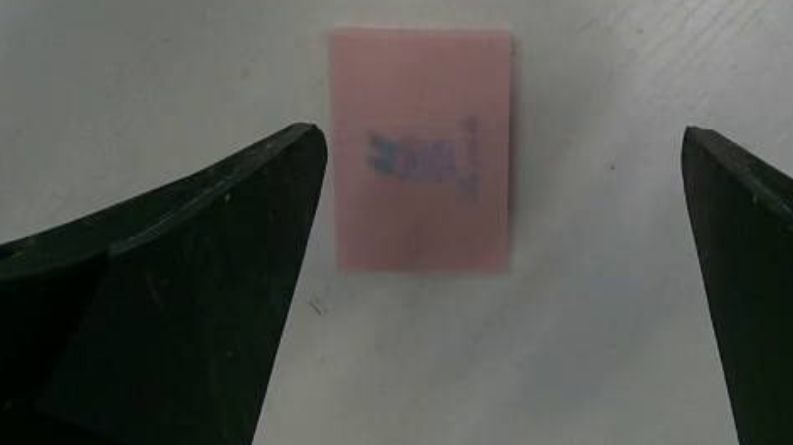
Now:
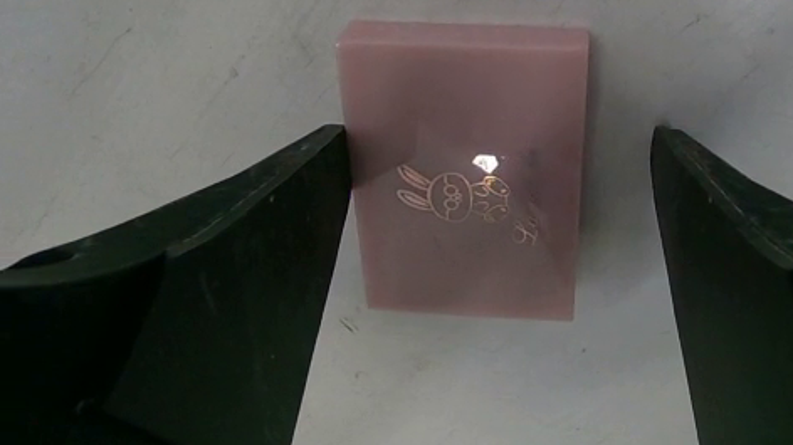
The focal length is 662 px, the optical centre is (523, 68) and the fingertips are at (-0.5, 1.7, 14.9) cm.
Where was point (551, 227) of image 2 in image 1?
[487, 184]
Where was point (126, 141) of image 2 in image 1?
[145, 136]
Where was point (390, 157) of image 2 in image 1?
[364, 133]
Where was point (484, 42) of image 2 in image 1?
[438, 38]
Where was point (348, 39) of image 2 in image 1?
[336, 42]
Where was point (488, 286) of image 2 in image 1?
[439, 242]
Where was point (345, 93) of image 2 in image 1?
[331, 84]
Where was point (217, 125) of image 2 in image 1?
[225, 117]
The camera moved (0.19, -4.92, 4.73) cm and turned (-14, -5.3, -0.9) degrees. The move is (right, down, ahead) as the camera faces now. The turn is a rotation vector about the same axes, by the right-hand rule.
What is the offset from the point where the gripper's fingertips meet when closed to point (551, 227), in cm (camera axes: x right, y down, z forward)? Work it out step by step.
Same point in image 1: (487, 184)
Lens distortion: small
With the camera's turn undone = (487, 184) rotated by (14, 5.3, 0.9) degrees = (548, 21)
Disparity in y = 21 - 227 = -206 px
Pixels from centre = 21 - 68 = -47 px
Depth = (focal length · move down - pixels from centre · move ahead) / disparity = (662 · (-4.92) - (-47) · 4.73) / (-206) = (-3257.04 - (-222.31)) / (-206) = -3034.73 / (-206) = 14.7 cm
Right of the camera = (x - centre x) · depth / focal length = (551 - 523) · 14.7 / 662 = 0.6 cm
Down from the camera = (y - centre y) · depth / focal length = (227 - 68) · 14.7 / 662 = 3.5 cm
From the fingertips = (right, down, depth) - fingertips = (0.6, 3.5, 14.7) - (-0.5, 1.7, 14.9) = (1.1, 1.8, -0.2) cm
Would the fingertips close on that exact spot? maybe
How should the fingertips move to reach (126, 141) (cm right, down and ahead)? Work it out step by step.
Same point in image 1: (145, 136)
Lens distortion: small
With the camera's turn undone = (145, 136) rotated by (14, 5.3, 0.9) degrees = (221, -31)
Disparity in y = -31 - 141 = -172 px
Pixels from centre = -31 - 68 = -99 px
Depth = (focal length · move down - pixels from centre · move ahead) / disparity = (662 · (-4.92) - (-99) · 4.73) / (-172) = (-3257.04 - (-468.27)) / (-172) = -2788.77 / (-172) = 16.2 cm
Right of the camera = (x - centre x) · depth / focal length = (126 - 523) · 16.2 / 662 = -9.7 cm
Down from the camera = (y - centre y) · depth / focal length = (141 - 68) · 16.2 / 662 = 1.8 cm
From the fingertips = (right, down, depth) - fingertips = (-9.7, 1.8, 16.2) - (-0.5, 1.7, 14.9) = (-9.2, 0.1, 1.3) cm
Would the fingertips close on that exact spot? no
